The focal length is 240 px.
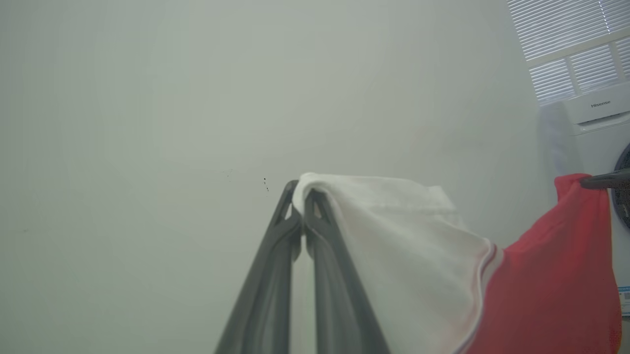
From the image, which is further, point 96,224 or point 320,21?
point 320,21

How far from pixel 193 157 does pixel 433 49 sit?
0.749 metres

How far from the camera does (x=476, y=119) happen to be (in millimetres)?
746

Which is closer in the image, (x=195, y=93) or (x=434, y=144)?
(x=195, y=93)

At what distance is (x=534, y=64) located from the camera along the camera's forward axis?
0.841 meters

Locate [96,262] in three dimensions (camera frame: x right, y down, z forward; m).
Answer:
(-0.467, 0.203, 0.493)

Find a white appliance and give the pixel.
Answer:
[597, 128]

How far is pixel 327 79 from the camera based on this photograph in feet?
2.274

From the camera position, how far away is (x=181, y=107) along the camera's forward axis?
580 millimetres

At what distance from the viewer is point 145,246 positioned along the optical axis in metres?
0.522

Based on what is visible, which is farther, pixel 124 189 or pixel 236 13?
pixel 236 13

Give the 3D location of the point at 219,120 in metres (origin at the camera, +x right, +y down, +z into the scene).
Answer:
(-0.238, -0.118, 0.599)

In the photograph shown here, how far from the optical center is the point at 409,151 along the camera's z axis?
0.722m

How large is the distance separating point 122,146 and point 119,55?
0.225m

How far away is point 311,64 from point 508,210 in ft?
2.659

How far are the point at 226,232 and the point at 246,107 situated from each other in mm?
317

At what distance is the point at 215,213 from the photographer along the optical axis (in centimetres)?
56.9

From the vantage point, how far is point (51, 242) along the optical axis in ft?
1.558
